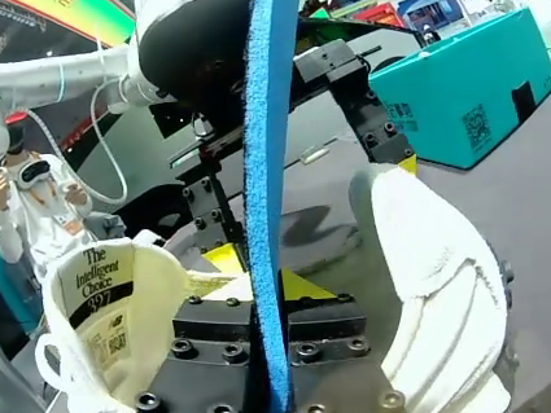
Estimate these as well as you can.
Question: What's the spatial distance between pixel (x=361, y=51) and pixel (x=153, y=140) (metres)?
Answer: 2.21

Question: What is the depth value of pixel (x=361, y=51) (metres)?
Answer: 2.28

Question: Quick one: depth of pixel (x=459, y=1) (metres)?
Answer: 4.35

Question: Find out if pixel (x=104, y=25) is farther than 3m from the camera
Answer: yes

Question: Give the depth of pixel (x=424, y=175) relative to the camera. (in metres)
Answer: 0.32

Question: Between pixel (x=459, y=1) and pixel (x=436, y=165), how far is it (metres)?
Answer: 7.88

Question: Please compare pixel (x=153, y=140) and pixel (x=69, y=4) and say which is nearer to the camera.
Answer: pixel (x=153, y=140)

